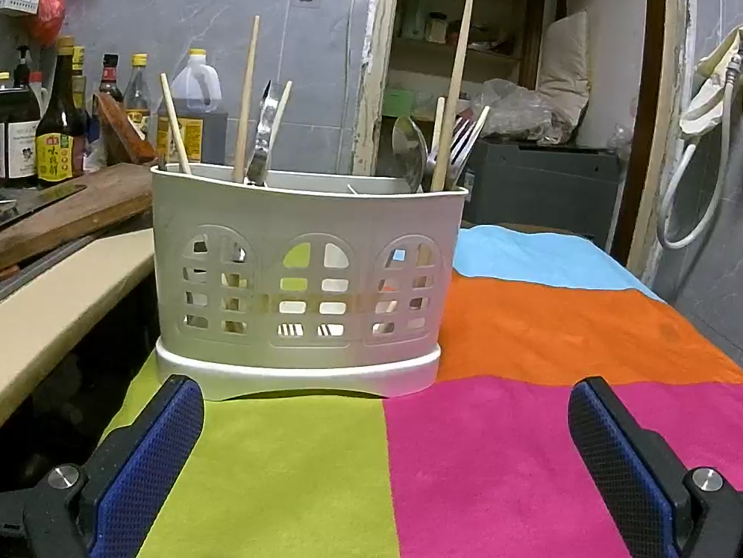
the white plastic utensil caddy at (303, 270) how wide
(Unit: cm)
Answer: About 17.5cm, judging by the image.
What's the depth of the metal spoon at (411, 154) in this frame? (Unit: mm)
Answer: About 284mm from the camera.
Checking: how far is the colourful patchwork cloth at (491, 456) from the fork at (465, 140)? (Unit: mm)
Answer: Close to 198mm.
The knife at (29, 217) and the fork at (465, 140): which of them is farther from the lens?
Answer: The knife.
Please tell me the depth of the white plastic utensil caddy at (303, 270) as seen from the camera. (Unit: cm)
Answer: About 23.6cm from the camera.
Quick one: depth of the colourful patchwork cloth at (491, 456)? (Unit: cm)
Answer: Looks like 22.5cm.
